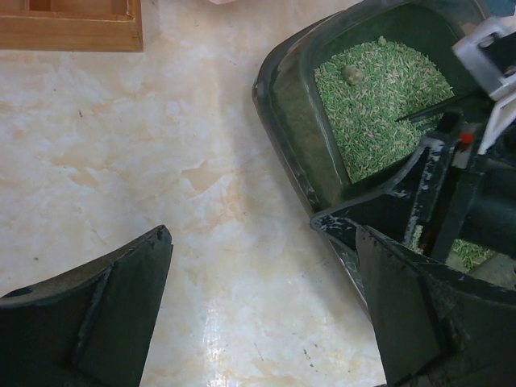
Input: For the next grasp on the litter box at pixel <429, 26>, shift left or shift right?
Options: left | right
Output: right
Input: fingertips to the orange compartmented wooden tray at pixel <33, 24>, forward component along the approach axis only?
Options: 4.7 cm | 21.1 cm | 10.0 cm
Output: 21.1 cm
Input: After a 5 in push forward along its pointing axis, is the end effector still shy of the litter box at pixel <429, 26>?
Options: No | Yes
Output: Yes
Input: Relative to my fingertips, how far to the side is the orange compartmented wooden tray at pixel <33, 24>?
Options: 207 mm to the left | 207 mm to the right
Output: 207 mm to the left
